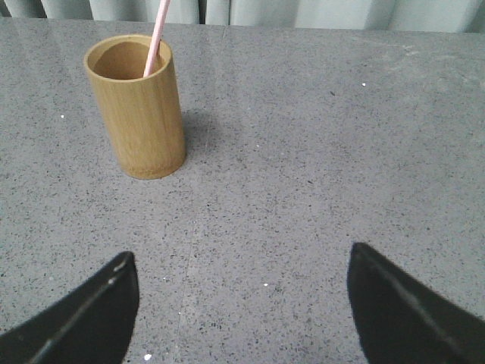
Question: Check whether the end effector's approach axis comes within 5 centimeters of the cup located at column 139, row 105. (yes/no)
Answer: No.

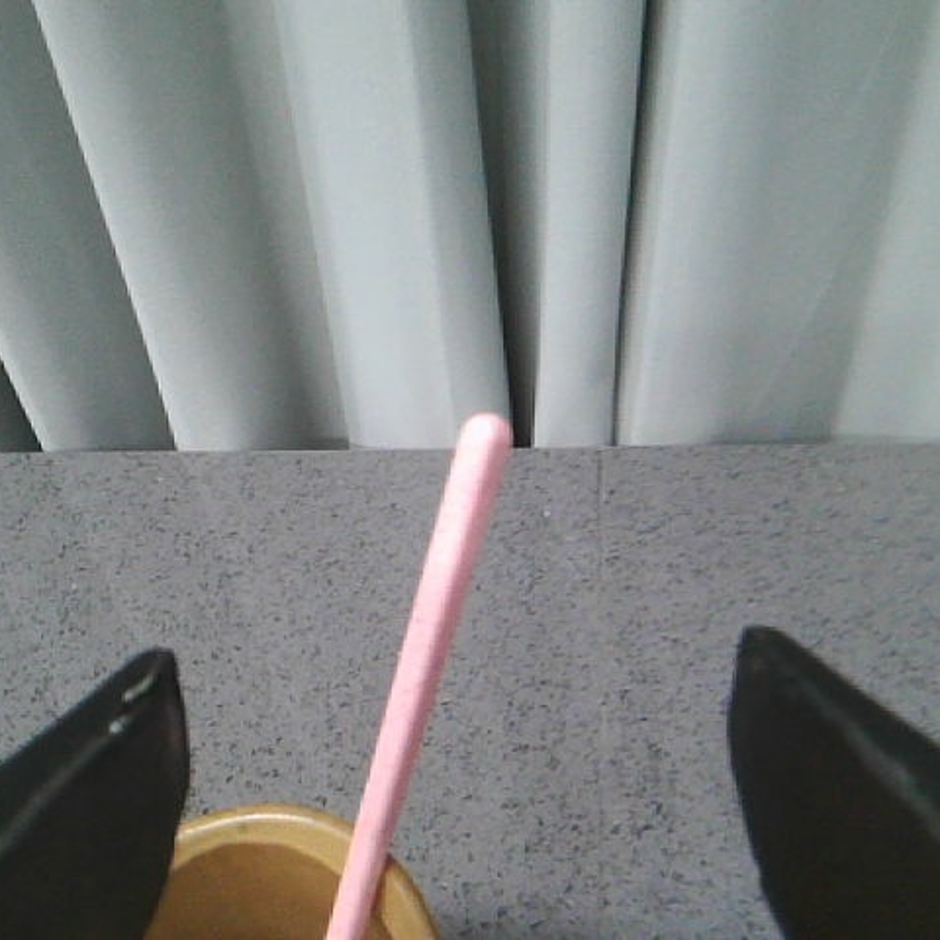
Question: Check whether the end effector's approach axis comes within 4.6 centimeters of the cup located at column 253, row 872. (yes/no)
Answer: No.

